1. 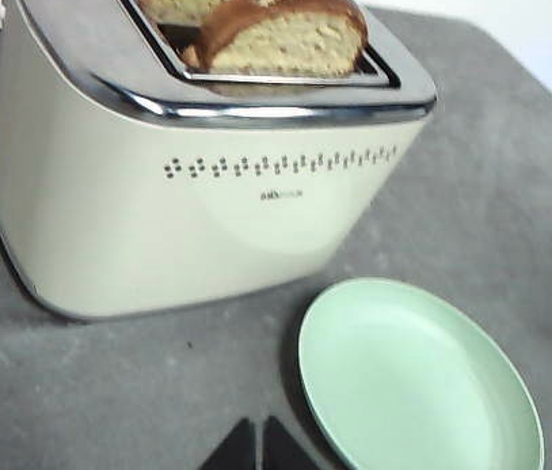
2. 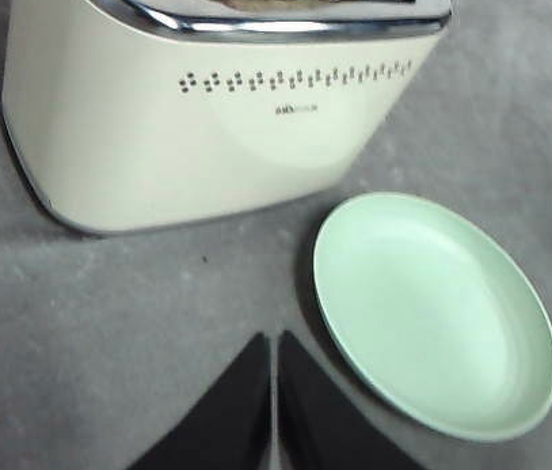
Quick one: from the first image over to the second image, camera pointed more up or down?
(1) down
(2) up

(1) down

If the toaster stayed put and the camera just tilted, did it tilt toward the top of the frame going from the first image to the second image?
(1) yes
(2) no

(2) no

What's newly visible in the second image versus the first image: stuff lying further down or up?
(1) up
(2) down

(2) down

